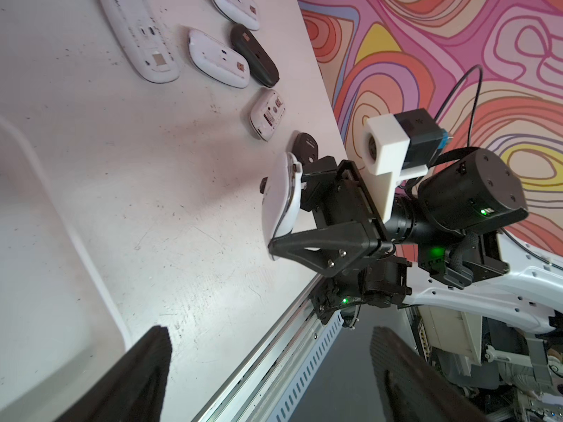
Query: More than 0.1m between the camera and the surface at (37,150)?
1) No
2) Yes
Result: 2
